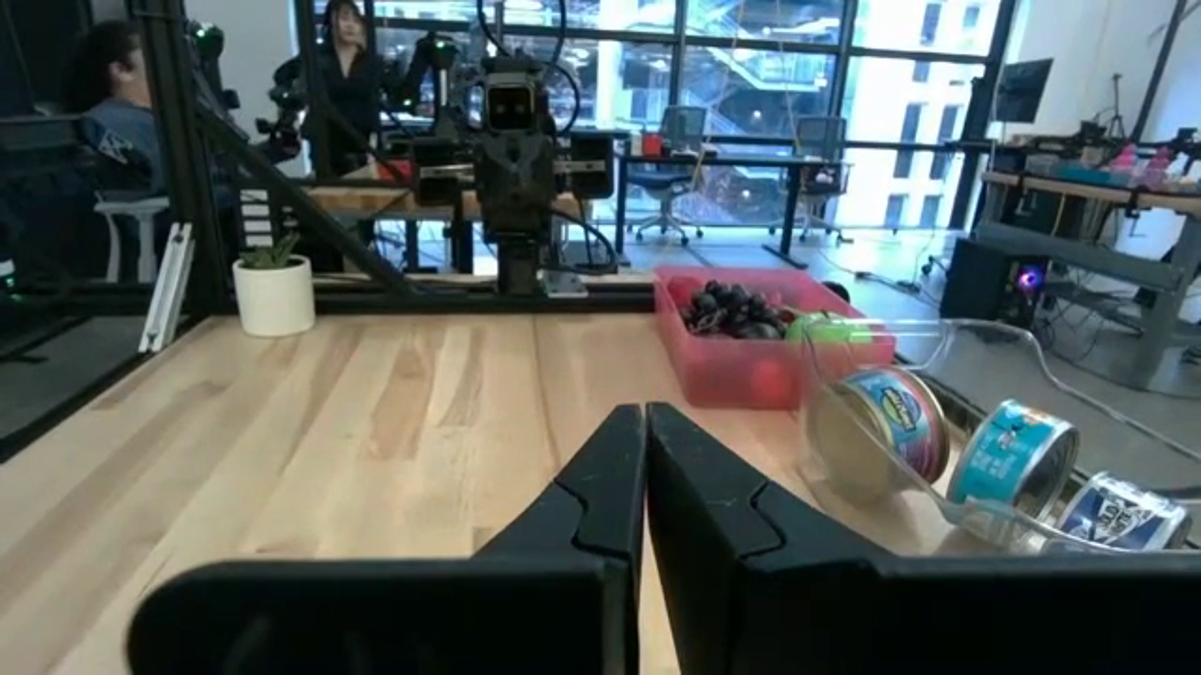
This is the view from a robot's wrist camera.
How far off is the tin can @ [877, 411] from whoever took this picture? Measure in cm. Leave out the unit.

38.6

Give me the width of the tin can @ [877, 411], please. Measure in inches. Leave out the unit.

3.3

